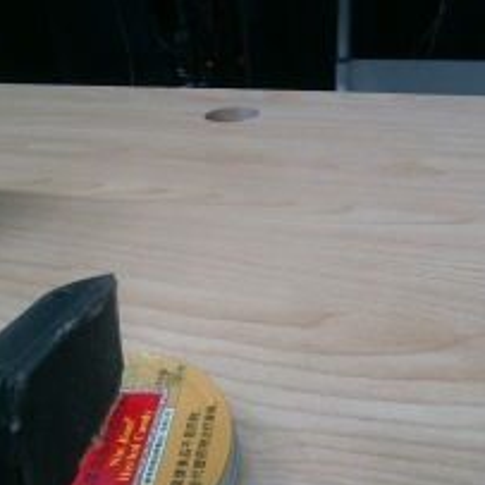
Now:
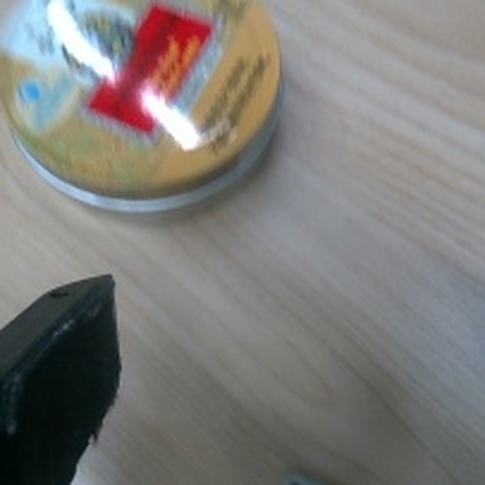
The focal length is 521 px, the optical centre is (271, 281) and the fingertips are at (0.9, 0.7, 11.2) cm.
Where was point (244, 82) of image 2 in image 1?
[201, 431]
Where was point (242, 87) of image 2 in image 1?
[200, 435]
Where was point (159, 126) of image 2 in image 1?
out of view
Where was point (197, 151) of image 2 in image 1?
out of view
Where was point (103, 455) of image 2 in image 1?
out of view
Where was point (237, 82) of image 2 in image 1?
[194, 433]
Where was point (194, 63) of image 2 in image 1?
[151, 429]
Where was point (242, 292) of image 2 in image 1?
out of view
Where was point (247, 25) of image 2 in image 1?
[188, 383]
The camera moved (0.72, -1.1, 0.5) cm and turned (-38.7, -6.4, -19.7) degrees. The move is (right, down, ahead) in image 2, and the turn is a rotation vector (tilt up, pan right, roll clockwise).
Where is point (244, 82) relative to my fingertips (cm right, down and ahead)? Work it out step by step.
Match in image 1: (201, 431)
Lens distortion: small
Corrected for the turn = (201, 431) rotated by (38.7, 6.4, 19.7) degrees = (274, 47)
Parallax in y = 47 - 82 = -35 px
Pixels from centre = 47 - 281 = -234 px
Depth = (focal length × move down - pixels from centre × move ahead) / parallax = (521 × (-1.1) - (-234) × 0.5) / (-35) = (-573.1 - (-117)) / (-35) = -456.1 / (-35) = 13.0 cm
Right of the camera = (x - centre x) × depth / focal length = (244 - 271) × 13.0 / 521 = -0.7 cm
Down from the camera = (y - centre y) × depth / focal length = (82 - 281) × 13.0 / 521 = -5.0 cm
Offset = (right, down, depth) - fingertips = (-0.7, -5.0, 13.0) - (0.9, 0.7, 11.2) = (-1.6, -5.7, 1.8) cm
Between the fingers? no
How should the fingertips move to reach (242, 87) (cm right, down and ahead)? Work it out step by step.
Match in image 1: (200, 435)
Lens distortion: small
Corrected for the turn = (200, 435) rotated by (38.7, 6.4, 19.7) degrees = (272, 50)
Parallax in y = 50 - 87 = -37 px
Pixels from centre = 50 - 281 = -231 px
Depth = (focal length × move down - pixels from centre × move ahead) / parallax = (521 × (-1.1) - (-231) × 0.5) / (-37) = (-573.1 - (-115.5)) / (-37) = -457.6 / (-37) = 12.4 cm
Right of the camera = (x - centre x) × depth / focal length = (242 - 271) × 12.4 / 521 = -0.7 cm
Down from the camera = (y - centre y) × depth / focal length = (87 - 281) × 12.4 / 521 = -4.6 cm
Offset = (right, down, depth) - fingertips = (-0.7, -4.6, 12.4) - (0.9, 0.7, 11.2) = (-1.6, -5.3, 1.2) cm
Between the fingers? no
